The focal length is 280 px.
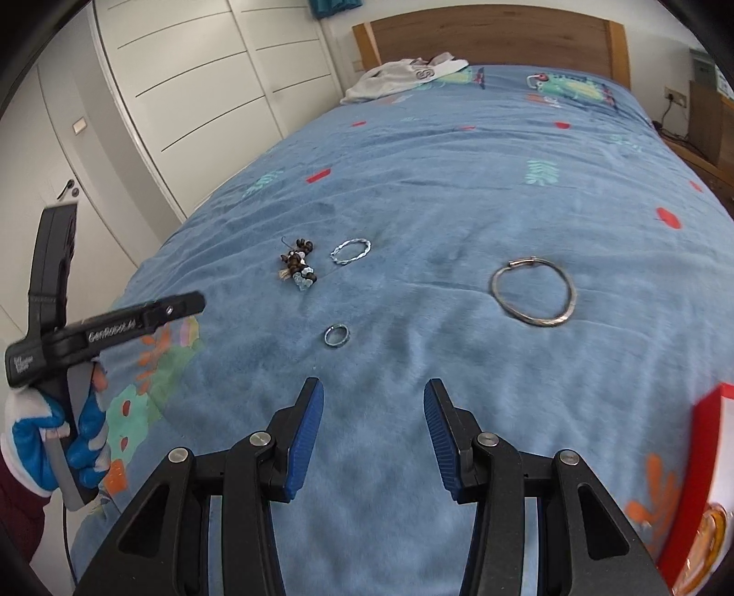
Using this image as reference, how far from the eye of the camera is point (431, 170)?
0.352 meters

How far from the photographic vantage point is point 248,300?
0.277 meters

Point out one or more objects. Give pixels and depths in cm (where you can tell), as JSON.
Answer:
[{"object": "red box", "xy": [716, 459]}, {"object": "small ring", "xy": [336, 335]}, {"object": "blue bedspread", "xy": [459, 193], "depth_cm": 29.9}]

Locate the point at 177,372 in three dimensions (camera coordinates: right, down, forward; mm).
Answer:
(-214, 64, 250)

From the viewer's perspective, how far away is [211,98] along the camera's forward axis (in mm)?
829

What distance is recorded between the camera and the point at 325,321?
232 mm

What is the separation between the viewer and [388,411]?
170 millimetres

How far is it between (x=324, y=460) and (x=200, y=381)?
157 millimetres

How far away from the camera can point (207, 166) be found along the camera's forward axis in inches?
37.70

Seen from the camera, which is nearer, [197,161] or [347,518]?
[347,518]

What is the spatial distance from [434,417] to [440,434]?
0.038ft

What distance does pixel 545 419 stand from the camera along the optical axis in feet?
0.444

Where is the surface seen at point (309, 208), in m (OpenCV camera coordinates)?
(-0.086, -0.140, 0.357)

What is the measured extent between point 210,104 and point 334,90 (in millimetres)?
986

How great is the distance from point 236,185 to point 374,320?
2.017 feet

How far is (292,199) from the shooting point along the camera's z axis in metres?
0.393

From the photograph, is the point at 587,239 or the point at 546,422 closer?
the point at 546,422

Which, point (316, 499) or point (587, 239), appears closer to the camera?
point (316, 499)
